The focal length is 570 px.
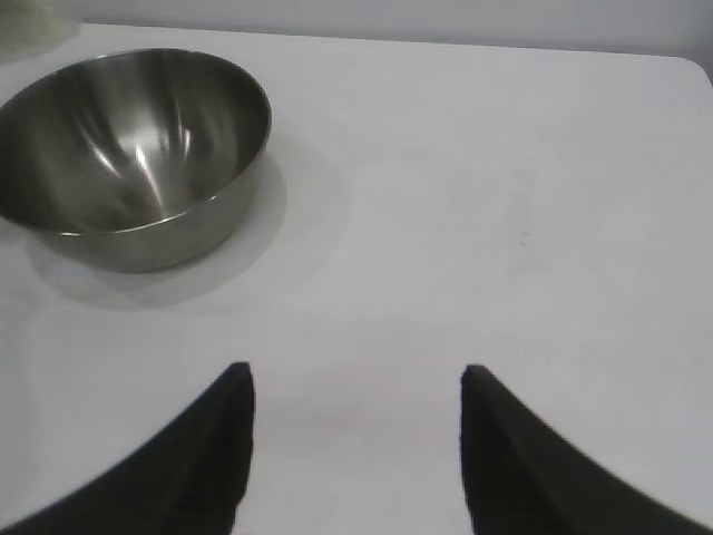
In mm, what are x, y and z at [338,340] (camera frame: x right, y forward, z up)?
(-15, 387, -58)

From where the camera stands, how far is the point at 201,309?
1.338 feet

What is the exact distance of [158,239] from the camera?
0.38 m

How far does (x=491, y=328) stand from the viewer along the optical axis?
1.282 feet

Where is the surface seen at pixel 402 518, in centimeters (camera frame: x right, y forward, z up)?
(2.3, 31.1, -14.3)

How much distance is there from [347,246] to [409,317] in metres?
0.08

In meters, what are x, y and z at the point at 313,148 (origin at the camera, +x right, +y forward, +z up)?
(-0.043, 0.527, 0.098)

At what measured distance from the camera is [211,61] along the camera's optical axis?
0.48 meters

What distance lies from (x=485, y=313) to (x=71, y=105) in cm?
36.6

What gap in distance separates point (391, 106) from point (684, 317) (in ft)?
1.05

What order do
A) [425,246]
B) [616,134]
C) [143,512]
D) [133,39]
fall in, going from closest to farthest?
[143,512] → [425,246] → [616,134] → [133,39]

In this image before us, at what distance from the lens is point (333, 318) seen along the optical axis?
0.40 metres

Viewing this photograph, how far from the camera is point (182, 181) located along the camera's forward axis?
1.615 feet

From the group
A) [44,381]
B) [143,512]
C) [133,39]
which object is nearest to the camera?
[143,512]

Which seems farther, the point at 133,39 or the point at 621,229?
the point at 133,39

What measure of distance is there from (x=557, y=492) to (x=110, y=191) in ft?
1.55

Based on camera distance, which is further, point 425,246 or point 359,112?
point 359,112

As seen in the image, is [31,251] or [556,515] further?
[31,251]

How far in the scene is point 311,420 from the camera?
349 mm

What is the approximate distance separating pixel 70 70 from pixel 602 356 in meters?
0.45

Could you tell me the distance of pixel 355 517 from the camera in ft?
1.02

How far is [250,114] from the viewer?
463 mm

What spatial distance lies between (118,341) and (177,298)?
49 millimetres
